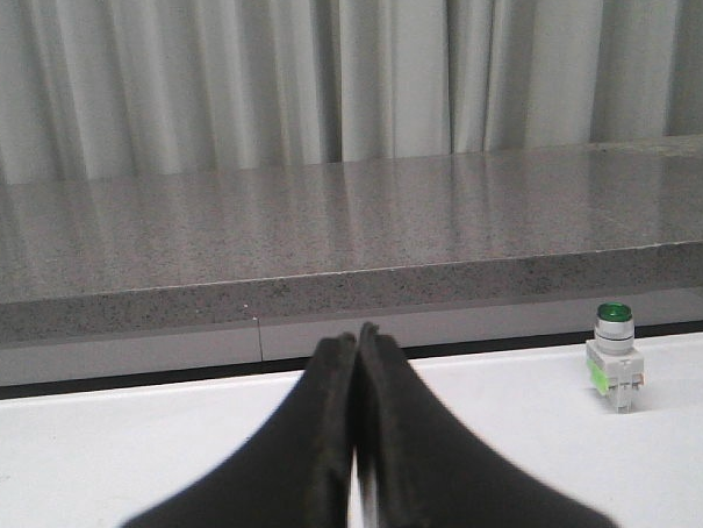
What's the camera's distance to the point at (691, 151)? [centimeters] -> 97.2 centimeters
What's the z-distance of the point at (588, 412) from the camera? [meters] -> 0.455 meters
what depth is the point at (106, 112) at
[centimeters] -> 109.5 centimeters
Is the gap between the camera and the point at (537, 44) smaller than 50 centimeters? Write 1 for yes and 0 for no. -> 0
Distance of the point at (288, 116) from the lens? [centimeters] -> 113.2 centimeters
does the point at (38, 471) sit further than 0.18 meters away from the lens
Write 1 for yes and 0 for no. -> 1
